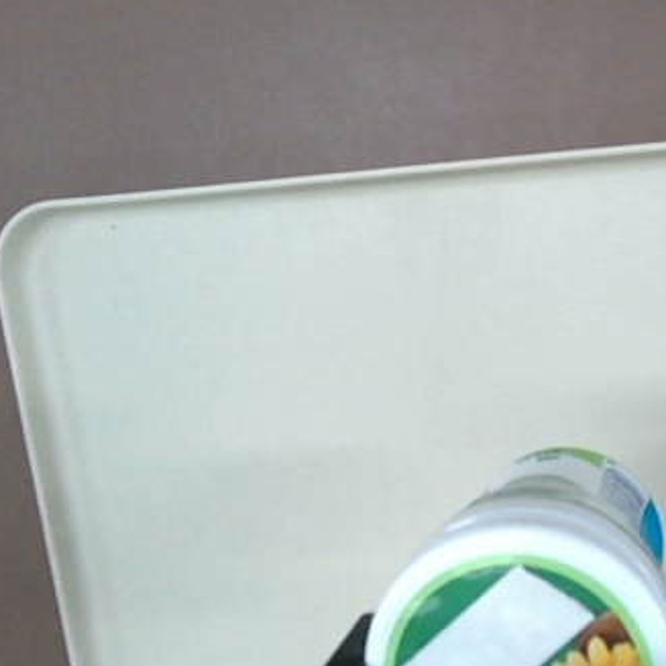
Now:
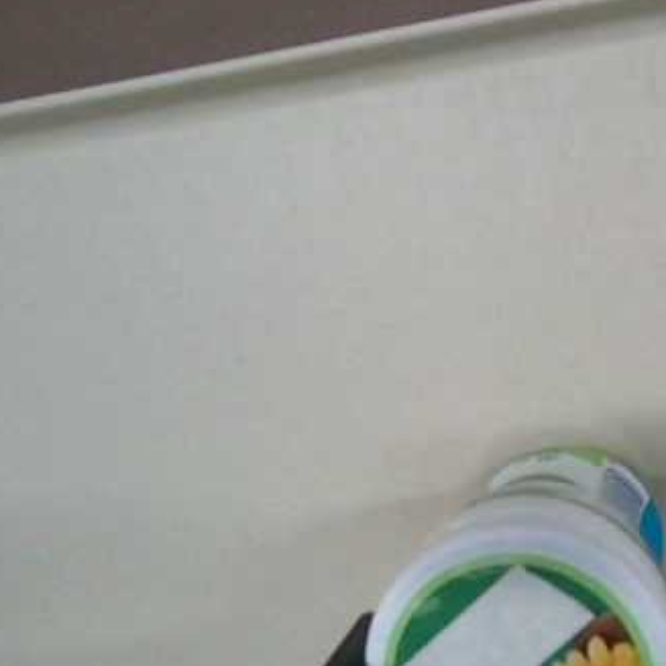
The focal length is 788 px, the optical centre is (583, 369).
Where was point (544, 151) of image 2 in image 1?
[430, 243]
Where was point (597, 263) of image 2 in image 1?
[457, 311]
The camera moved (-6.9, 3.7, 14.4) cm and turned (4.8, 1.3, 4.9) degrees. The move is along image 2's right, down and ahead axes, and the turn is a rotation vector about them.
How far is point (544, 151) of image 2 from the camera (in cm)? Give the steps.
Match in image 1: (430, 243)
Lens distortion: small
Corrected for the turn = (430, 243) rotated by (-4.8, -1.3, -4.9) degrees = (405, 324)
Disparity in y = 324 - 151 = 173 px
Pixels from centre = 324 - 369 = -45 px
Depth = (focal length * move down - pixels from centre * move ahead) / disparity = (788 * 3.7 - (-45) * 14.4) / 173 = (2915.6 - (-648)) / 173 = 3563.6 / 173 = 20.6 cm
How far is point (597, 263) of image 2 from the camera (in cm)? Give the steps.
Match in image 1: (457, 311)
Lens distortion: small
Corrected for the turn = (457, 311) rotated by (-4.8, -1.3, -4.9) degrees = (437, 389)
Disparity in x = 437 - 597 = -160 px
Pixels from centre = 437 - 583 = -146 px
Depth = (focal length * move right - pixels from centre * move ahead) / disparity = (788 * (-6.9) - (-146) * 14.4) / (-160) = (-5437.2 - (-2102.4)) / (-160) = -3334.8 / (-160) = 20.8 cm
